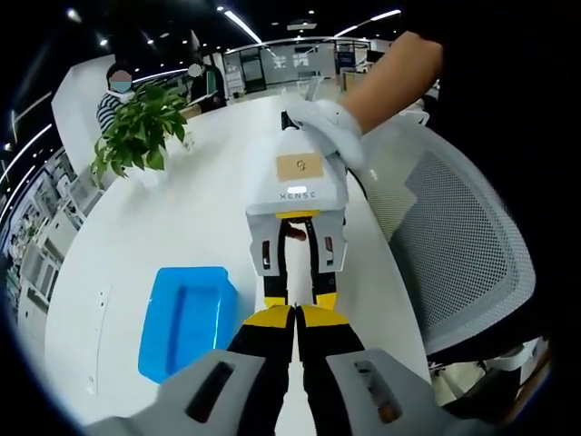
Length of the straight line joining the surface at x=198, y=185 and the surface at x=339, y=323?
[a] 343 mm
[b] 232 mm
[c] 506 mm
[c]

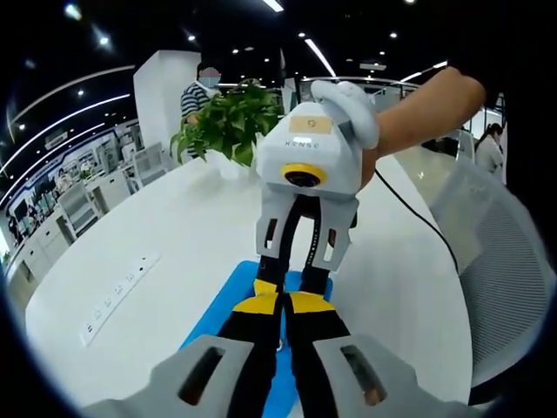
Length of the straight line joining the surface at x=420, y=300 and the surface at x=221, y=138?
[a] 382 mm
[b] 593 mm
[b]

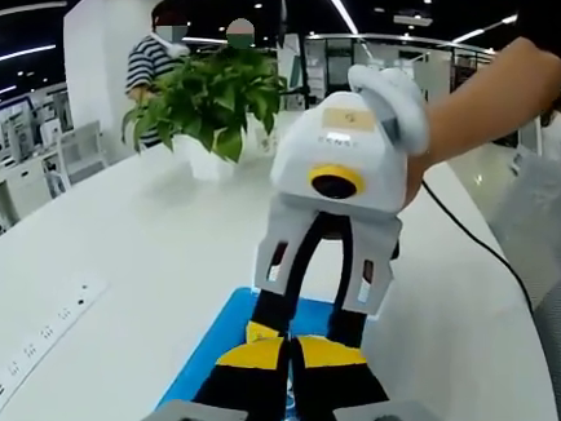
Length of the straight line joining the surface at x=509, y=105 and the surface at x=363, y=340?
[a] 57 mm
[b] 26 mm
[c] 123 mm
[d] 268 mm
[d]

